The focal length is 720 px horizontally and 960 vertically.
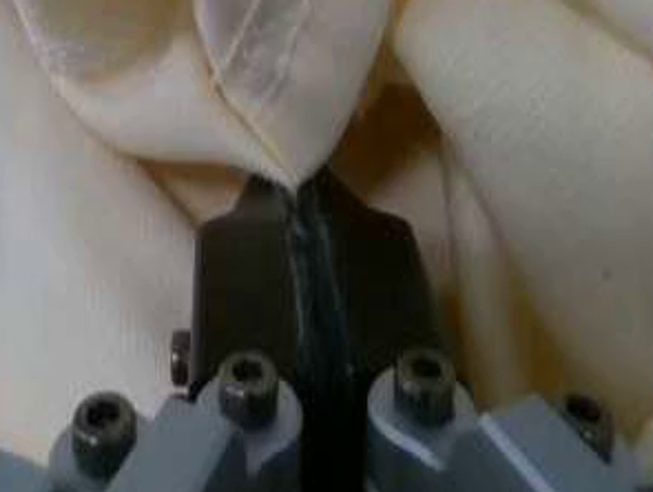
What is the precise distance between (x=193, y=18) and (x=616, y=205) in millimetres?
67

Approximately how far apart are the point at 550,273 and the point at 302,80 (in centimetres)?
4.4

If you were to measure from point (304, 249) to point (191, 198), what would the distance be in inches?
1.23

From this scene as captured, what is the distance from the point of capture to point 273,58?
0.352ft

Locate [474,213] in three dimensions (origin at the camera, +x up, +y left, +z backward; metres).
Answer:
(0.004, -0.025, -0.128)

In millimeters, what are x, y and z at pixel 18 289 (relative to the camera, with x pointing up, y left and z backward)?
(-6, 54, -121)

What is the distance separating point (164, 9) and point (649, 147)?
7.4cm

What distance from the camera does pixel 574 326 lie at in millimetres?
119

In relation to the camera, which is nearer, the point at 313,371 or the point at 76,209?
the point at 313,371

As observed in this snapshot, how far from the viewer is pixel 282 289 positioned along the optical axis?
0.107m

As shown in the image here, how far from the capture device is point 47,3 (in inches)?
4.17

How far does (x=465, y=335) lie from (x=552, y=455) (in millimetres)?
51

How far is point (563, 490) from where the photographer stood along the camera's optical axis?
0.242 feet

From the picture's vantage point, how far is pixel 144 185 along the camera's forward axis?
0.432 ft

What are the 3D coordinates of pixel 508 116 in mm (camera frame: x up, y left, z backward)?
(15, -27, -113)

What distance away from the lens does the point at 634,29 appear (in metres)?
0.111

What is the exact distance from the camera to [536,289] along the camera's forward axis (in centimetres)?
12.0

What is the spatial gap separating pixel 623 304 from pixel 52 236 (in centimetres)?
9.3

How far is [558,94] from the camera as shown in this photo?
11.2cm
